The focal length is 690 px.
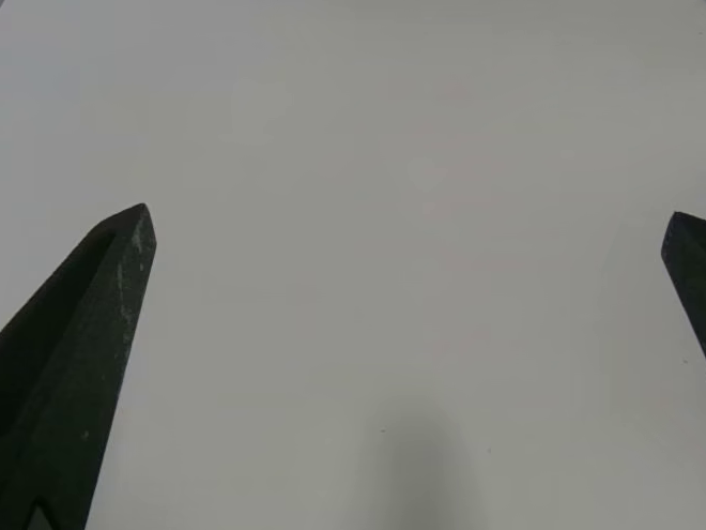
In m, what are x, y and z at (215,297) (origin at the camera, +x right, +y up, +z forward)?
(-0.052, -0.012, 0.263)

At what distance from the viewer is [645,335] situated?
0.750ft

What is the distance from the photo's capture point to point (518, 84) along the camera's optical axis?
1.070 feet

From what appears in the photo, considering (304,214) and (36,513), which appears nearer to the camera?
(36,513)

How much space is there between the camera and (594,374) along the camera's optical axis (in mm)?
222

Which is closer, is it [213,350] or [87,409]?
[87,409]

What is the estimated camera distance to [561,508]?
7.73 inches

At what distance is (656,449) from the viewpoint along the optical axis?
20.3 cm

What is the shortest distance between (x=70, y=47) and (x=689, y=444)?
0.380 metres

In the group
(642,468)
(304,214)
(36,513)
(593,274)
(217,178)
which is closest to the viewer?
(36,513)

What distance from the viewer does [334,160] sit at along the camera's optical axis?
1.006 ft

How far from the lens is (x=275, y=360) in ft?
0.792

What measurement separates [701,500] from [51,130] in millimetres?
325

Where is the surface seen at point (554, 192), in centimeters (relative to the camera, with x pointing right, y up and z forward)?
(8.1, 2.9, 27.6)

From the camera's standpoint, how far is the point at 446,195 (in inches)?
11.12

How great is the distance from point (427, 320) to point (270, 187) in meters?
0.099

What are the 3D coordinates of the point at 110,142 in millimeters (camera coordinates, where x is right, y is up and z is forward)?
(-119, 60, 336)

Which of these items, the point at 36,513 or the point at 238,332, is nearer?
the point at 36,513

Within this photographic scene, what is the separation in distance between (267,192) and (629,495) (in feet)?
0.597

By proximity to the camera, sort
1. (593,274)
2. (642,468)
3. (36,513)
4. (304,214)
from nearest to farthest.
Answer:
(36,513), (642,468), (593,274), (304,214)

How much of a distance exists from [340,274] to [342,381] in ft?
0.154

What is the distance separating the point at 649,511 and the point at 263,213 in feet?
0.586

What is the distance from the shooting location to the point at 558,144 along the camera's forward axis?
0.965 ft
